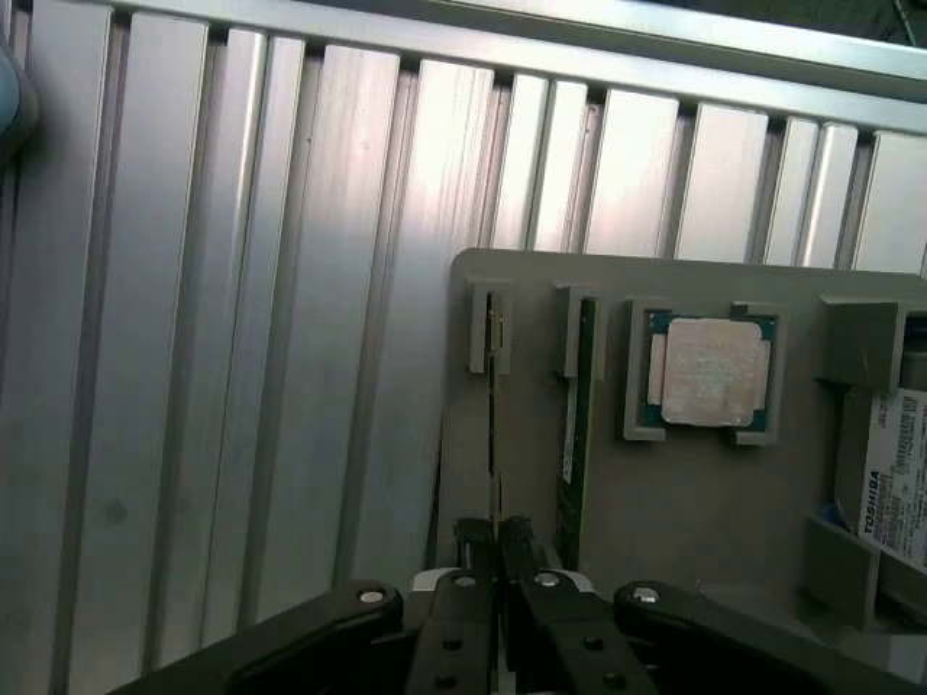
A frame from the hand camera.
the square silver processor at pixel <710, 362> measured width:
47 mm
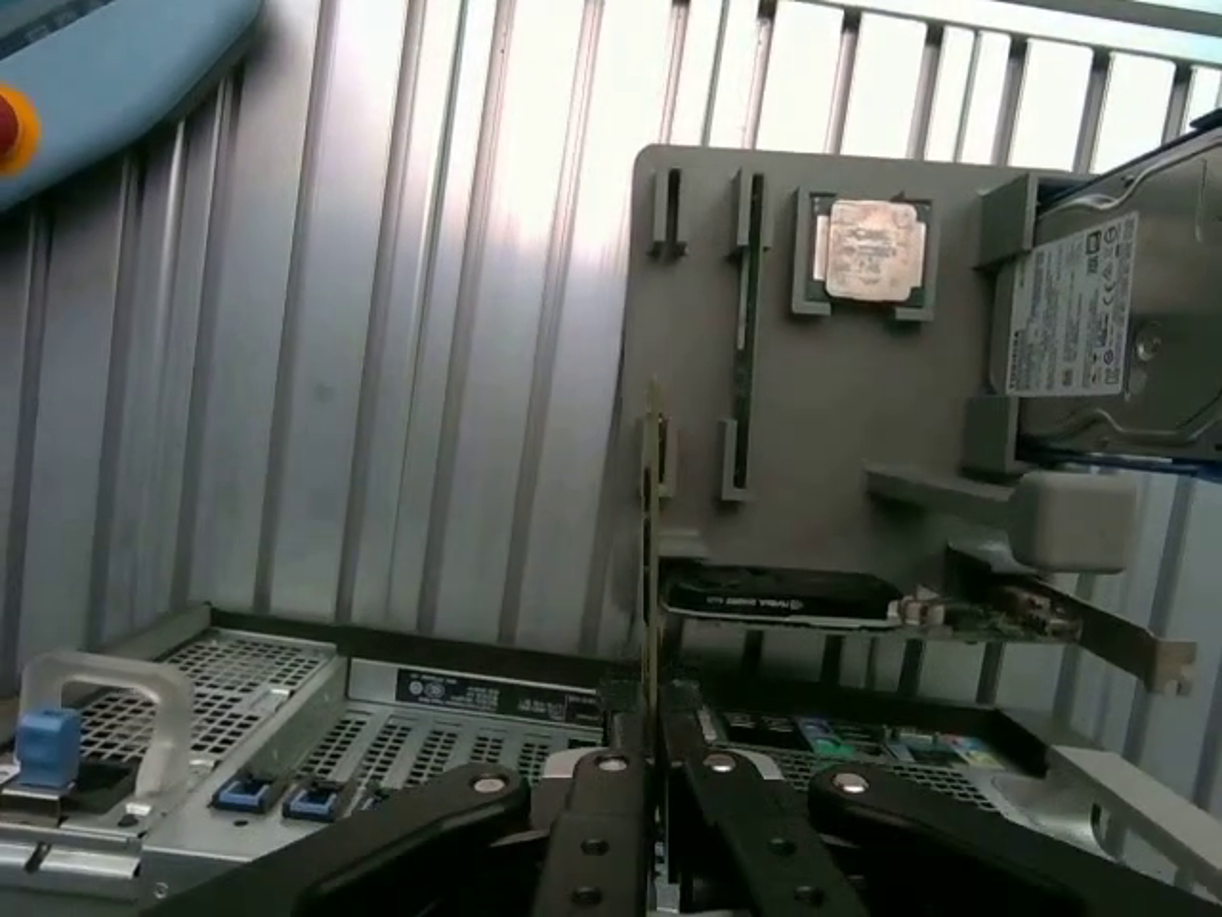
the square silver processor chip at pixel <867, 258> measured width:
48 mm
